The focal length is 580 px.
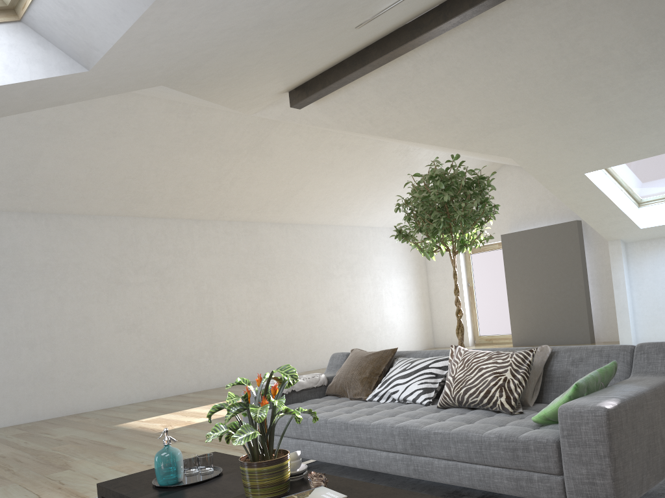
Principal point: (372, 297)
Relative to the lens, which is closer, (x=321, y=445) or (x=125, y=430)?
(x=321, y=445)

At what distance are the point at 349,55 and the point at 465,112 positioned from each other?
1562 mm

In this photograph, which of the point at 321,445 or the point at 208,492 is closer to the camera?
the point at 208,492

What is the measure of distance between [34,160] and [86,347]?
2.62 meters

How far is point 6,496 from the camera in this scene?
3853 mm

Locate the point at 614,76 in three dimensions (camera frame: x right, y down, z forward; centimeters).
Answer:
(242, -220, 575)

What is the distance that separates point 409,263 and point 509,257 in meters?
2.43

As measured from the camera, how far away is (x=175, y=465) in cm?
246

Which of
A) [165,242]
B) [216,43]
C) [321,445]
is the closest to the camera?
[321,445]

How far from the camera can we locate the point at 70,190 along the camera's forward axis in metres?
7.60

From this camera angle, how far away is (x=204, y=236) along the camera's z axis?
9.48m

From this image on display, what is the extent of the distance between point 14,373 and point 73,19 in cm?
600

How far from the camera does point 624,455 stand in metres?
2.17

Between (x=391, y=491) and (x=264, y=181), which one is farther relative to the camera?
(x=264, y=181)

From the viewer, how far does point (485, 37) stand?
552cm

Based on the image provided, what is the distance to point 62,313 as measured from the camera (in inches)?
310

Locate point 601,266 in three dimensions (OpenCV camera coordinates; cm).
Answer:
(415, -54, 1043)

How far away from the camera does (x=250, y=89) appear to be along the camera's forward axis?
5665mm

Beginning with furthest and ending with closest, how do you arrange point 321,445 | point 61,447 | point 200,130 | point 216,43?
point 200,130 > point 61,447 > point 216,43 > point 321,445

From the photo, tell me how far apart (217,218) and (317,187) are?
5.72ft

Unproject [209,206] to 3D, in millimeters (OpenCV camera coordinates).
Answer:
(-2596, -1439, 9180)

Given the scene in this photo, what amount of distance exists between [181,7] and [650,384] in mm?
2814

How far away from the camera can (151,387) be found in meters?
8.65
